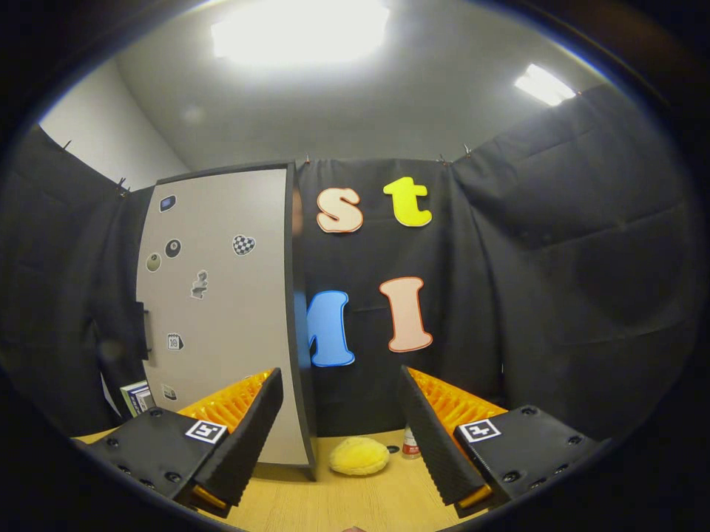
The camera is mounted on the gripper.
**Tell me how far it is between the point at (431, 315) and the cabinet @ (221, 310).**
65 centimeters

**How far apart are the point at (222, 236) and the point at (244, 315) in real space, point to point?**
16 centimeters

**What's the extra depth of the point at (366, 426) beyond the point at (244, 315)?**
31 centimeters

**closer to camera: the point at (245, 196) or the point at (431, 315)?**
The point at (245, 196)

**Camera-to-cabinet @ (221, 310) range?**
35 centimeters

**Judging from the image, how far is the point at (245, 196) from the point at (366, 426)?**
86 centimeters

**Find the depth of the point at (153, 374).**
30 centimeters

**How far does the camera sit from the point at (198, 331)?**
33 centimeters

